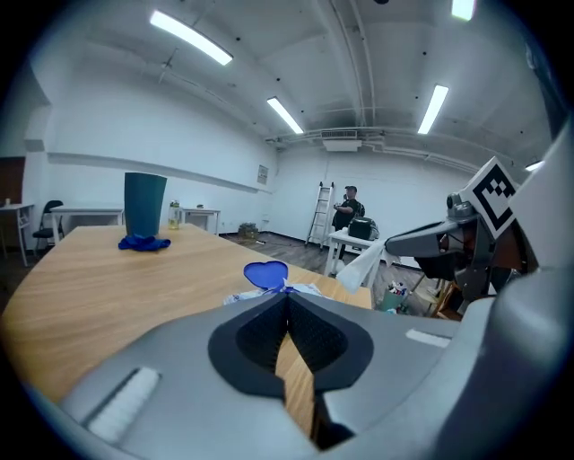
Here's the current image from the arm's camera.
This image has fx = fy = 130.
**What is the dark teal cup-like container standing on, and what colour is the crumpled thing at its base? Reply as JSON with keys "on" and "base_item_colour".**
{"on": "wooden table", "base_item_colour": "blue"}

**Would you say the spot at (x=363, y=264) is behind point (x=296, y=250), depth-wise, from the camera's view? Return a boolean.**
False

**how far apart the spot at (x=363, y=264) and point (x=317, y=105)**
Roughly 12.1 feet.

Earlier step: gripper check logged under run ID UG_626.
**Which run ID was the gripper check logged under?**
The gripper check was logged under run ID UG_626.

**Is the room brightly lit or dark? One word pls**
Bright

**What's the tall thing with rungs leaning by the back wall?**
a ladder

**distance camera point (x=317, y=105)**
I'd say 8.1 feet.

